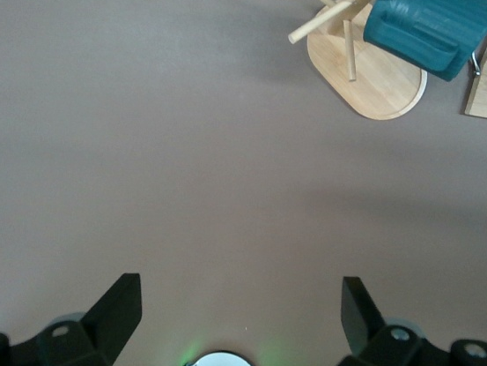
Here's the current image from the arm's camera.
Q: Determine the axial distance between the fingertips and the cup. Answer "absent" if you can't see it.
A: 145 millimetres
